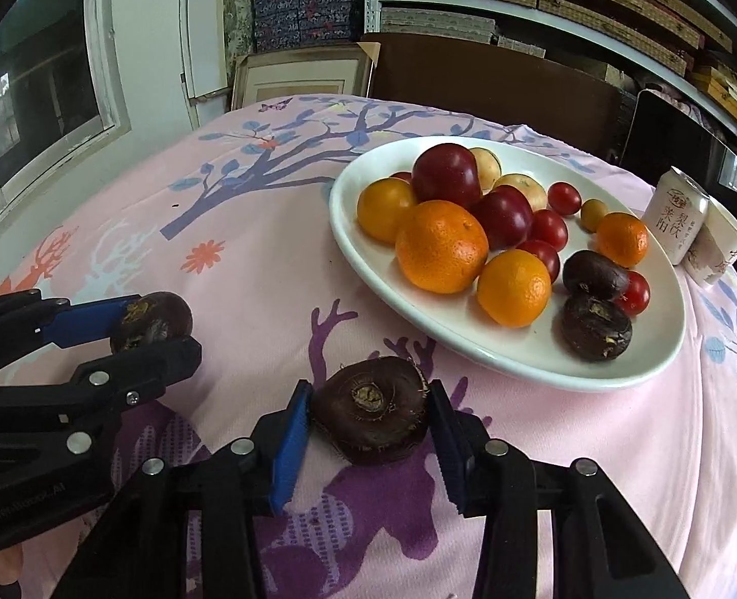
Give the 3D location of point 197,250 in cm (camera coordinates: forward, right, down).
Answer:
(19.5, -12.0, -3.5)

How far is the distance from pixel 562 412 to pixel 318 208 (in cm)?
20.3

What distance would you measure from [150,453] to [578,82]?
115.7 centimetres

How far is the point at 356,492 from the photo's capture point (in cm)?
10.3

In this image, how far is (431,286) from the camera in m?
0.148

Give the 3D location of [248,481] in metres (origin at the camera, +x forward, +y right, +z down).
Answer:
(0.067, -0.031, 0.046)

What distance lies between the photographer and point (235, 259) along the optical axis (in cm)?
18.8

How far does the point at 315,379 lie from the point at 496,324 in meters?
0.092

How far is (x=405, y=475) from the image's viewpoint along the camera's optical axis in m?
0.107

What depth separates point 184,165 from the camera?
11.66 inches

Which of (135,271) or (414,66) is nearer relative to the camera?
(135,271)

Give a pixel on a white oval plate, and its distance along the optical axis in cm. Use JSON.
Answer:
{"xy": [517, 349], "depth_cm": 13.8}

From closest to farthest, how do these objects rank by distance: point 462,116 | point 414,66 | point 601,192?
point 601,192 < point 462,116 < point 414,66

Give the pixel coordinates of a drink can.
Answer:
[677,214]

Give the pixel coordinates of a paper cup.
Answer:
[715, 250]

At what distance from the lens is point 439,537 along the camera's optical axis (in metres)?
0.090

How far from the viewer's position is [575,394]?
0.127 meters

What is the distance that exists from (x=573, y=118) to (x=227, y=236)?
1024 mm

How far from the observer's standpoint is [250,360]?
14.1 centimetres

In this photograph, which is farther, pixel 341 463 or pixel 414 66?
pixel 414 66
